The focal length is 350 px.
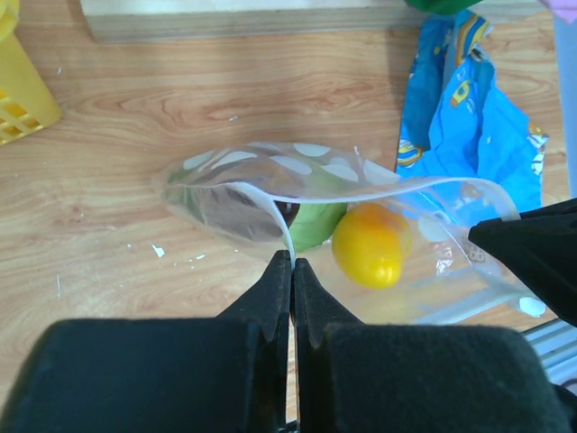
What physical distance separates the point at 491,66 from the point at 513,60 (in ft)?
0.50

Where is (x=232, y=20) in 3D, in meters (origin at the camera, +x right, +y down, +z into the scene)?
(-0.061, -0.195, 0.342)

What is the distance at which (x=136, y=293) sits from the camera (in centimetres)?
35.0

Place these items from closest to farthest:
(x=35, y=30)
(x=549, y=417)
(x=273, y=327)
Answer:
(x=549, y=417) → (x=273, y=327) → (x=35, y=30)

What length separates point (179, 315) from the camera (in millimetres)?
365

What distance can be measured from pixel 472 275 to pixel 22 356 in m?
0.40

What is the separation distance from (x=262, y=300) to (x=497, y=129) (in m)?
0.49

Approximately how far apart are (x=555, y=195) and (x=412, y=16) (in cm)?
36.6

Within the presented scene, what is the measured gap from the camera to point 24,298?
31.9 cm

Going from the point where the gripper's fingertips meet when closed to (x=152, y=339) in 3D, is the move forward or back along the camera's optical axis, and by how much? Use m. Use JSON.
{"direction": "back", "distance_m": 0.117}

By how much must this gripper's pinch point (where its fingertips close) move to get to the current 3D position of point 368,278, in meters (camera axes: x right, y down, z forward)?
(0.057, 0.026, 0.119)

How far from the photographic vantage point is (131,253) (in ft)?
1.14

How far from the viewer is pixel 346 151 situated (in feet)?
1.39

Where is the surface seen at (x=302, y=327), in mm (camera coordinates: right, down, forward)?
(2, 24, 78)

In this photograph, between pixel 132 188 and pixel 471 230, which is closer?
pixel 471 230

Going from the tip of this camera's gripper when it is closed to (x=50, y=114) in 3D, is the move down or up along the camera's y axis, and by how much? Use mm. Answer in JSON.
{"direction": "up", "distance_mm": 107}

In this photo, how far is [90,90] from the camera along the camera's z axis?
13.12 inches

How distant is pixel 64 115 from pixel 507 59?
1.888ft

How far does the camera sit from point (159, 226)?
1.169 feet

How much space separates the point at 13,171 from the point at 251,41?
265mm

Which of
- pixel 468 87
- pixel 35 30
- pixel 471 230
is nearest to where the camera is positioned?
pixel 471 230

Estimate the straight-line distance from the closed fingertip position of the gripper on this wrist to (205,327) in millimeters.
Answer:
116

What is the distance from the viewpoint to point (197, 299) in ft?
1.22

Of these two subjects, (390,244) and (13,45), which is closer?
(13,45)

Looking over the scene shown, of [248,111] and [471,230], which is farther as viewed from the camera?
[248,111]

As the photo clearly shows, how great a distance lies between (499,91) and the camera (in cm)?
49.4

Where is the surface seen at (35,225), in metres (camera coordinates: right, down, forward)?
(-0.238, 0.006, 0.321)
